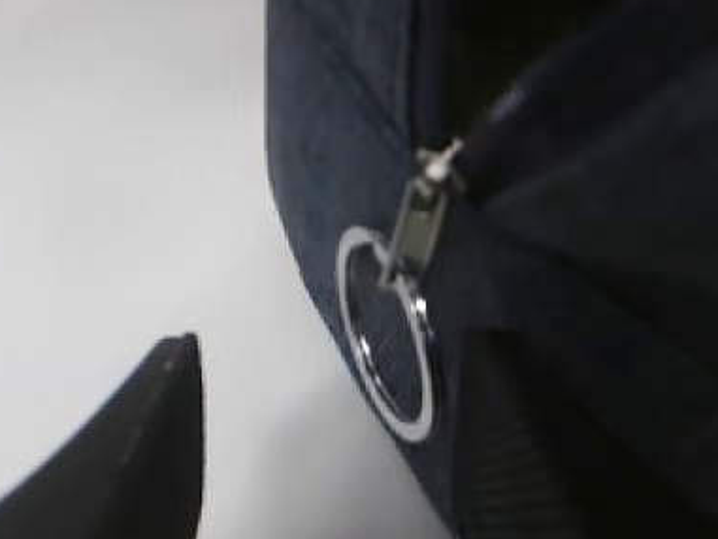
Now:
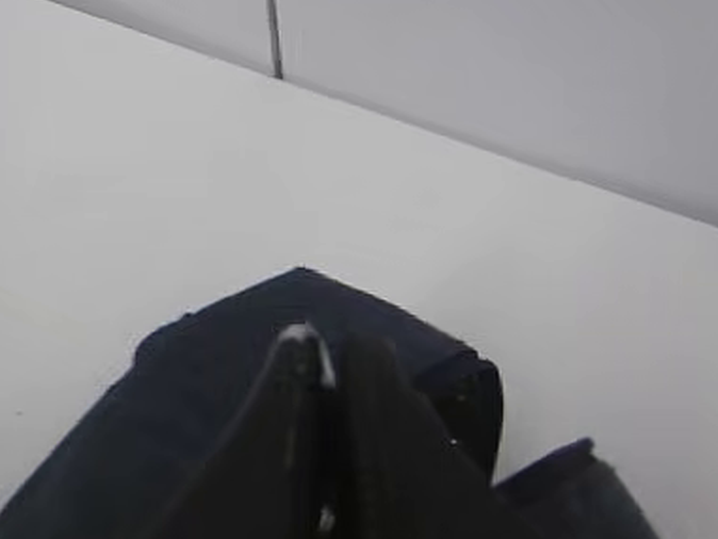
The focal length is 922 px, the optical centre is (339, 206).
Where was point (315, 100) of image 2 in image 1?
out of view
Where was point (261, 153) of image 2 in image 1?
out of view
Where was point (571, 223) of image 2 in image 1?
out of view
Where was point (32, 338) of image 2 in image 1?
out of view
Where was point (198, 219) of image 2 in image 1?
out of view
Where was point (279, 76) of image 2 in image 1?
out of view
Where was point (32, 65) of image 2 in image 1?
out of view
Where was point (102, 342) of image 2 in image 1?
out of view
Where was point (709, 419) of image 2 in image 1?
out of view
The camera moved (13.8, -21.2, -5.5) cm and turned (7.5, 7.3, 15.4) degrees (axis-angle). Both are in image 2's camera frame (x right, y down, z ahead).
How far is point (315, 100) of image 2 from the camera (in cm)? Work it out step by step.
Match in image 1: out of view, so can't triangulate
Depth by eye ≈ 51.3 cm
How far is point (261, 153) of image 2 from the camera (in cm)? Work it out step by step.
Match in image 1: out of view, so can't triangulate
Depth by eye ≈ 48.9 cm
